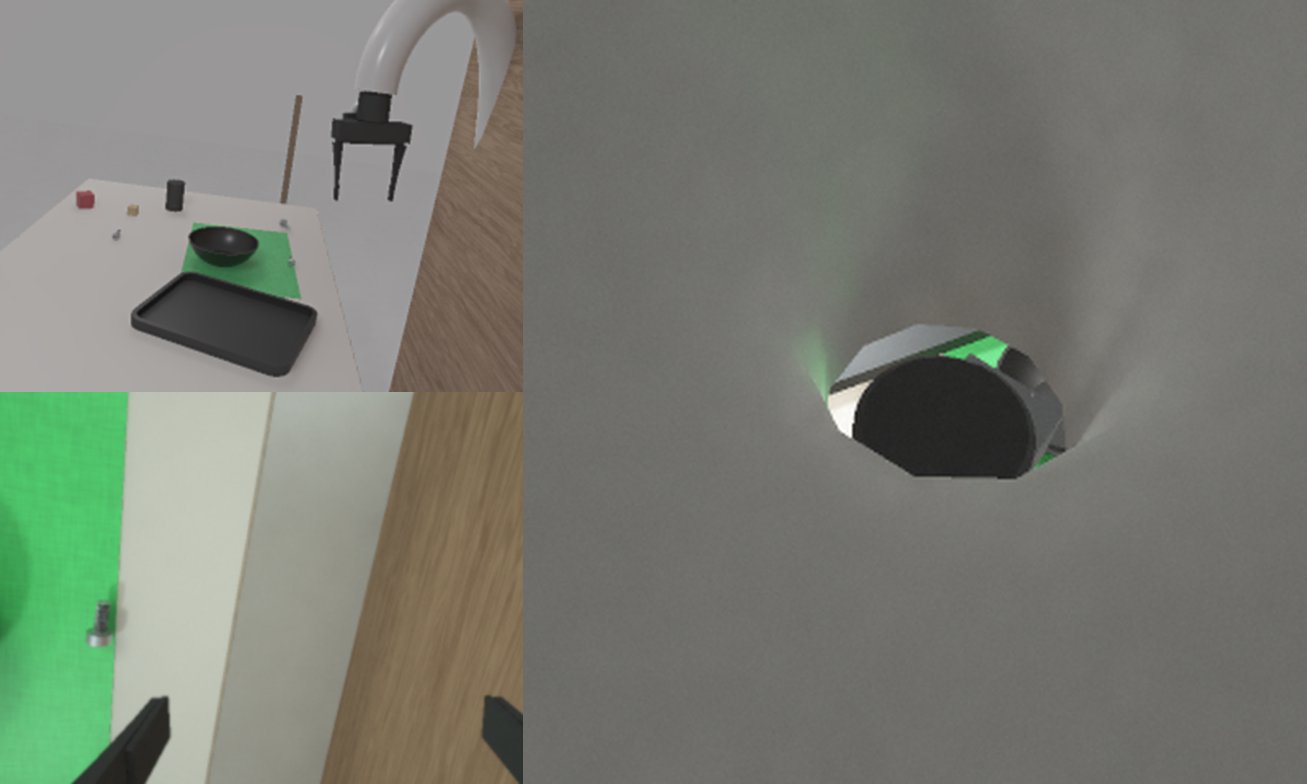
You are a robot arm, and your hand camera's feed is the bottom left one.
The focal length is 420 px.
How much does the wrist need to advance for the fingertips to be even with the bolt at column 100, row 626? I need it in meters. Approx. 0.117 meters
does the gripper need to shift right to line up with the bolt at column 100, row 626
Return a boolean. False
